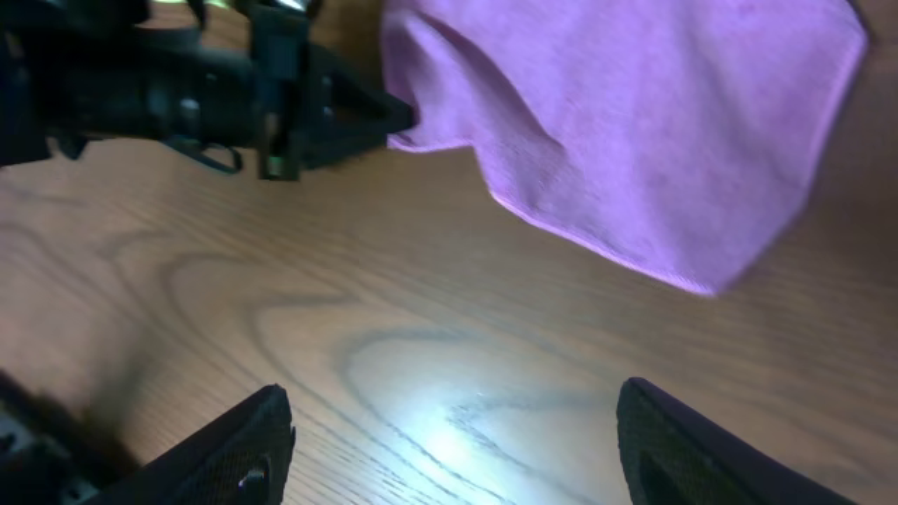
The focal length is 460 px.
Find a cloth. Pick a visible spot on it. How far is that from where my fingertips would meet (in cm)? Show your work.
Where the fingertips would meet: at (443, 417), depth ≈ 9.5 cm
Cloth: at (640, 111), depth ≈ 25.6 cm
Forward = object depth − fingertip depth = 25.6 − 9.5 = 16.1 cm
Right of the fingertips ≈ 11.1 cm
Down from the fingertips ≈ -11.3 cm
Distance = √(forward² + right² + down²) = √(16.1² + 11.1² + (-11.3)²) = 22.6 cm
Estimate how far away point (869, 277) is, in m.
0.20
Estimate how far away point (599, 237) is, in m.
0.26
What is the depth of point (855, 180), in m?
0.21
